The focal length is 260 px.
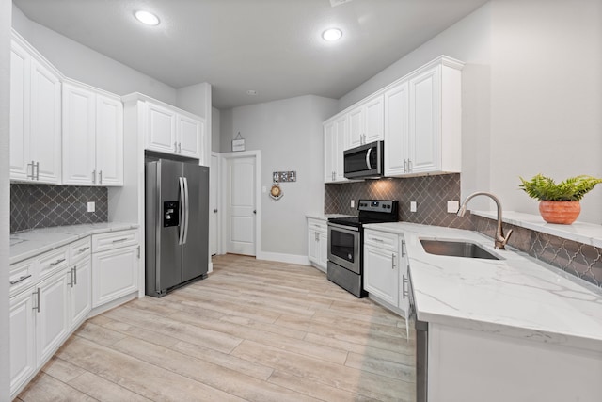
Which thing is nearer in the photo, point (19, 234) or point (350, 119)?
point (19, 234)

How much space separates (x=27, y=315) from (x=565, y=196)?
3180mm

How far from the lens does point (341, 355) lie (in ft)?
6.28

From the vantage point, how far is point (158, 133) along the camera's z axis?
10.5 feet

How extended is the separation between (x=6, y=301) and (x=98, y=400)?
1.07 meters

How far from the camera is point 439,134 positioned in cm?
243

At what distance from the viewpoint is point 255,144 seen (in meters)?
4.87

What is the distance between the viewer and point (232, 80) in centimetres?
384

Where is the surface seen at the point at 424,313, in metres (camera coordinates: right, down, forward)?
(0.36, 0.33, 0.74)

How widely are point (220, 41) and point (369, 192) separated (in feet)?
8.91

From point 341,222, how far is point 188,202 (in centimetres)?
199

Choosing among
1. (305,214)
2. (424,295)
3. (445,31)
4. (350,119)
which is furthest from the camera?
(305,214)

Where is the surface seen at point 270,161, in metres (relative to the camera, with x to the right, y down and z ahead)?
(-0.57, -0.73, 4.74)

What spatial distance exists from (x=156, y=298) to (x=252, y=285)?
1.12 m

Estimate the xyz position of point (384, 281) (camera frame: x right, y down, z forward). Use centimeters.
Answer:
(85, 82, 262)

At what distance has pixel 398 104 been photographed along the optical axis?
111 inches

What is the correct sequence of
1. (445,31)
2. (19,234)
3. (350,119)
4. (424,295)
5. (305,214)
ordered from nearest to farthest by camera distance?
(424,295)
(19,234)
(445,31)
(350,119)
(305,214)

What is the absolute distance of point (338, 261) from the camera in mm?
3369

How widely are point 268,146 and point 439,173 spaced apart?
3.02m

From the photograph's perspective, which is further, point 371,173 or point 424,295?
point 371,173

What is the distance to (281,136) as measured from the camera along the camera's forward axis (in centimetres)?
464

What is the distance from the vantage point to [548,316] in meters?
0.72

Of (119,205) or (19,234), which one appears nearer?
(19,234)
